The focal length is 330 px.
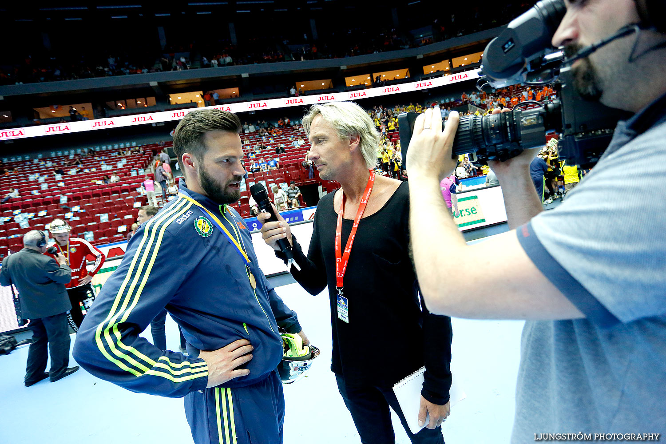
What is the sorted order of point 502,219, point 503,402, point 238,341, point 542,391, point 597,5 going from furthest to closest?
point 502,219, point 503,402, point 238,341, point 542,391, point 597,5

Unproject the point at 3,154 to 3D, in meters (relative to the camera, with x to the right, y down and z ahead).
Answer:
(-18.96, -3.87, 18.77)

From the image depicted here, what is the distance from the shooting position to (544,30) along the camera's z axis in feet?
2.14

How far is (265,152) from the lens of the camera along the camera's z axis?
18.0 meters

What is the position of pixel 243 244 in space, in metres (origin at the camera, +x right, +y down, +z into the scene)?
(-0.42, 0.11, 1.52)

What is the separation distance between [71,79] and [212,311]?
24.0m

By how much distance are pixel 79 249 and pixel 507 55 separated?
5259 millimetres

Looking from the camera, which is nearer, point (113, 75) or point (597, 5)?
point (597, 5)

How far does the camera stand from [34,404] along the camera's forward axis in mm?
3250

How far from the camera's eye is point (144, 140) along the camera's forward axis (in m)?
21.5

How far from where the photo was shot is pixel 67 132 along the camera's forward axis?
17.7 m

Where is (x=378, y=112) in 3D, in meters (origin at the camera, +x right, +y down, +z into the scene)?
(3.51, -8.32, 24.88)

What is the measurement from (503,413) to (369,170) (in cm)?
194

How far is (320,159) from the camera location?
1.60 meters

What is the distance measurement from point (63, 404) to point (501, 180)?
429 cm

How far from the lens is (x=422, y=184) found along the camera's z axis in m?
0.65

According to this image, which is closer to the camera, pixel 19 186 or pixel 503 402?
pixel 503 402

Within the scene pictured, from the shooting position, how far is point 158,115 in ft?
62.3

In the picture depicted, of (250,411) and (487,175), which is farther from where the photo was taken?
(487,175)

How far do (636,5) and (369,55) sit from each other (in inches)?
1038

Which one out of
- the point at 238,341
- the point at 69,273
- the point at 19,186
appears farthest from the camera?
the point at 19,186

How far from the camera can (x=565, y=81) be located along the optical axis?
0.62 metres

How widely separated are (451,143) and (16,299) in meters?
5.06
